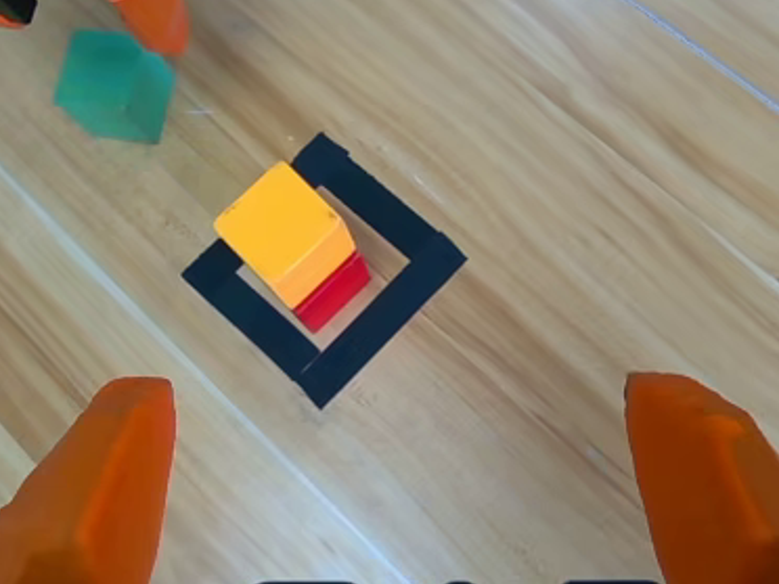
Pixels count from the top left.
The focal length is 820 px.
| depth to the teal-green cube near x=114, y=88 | 16 in |
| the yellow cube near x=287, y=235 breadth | 2 in |
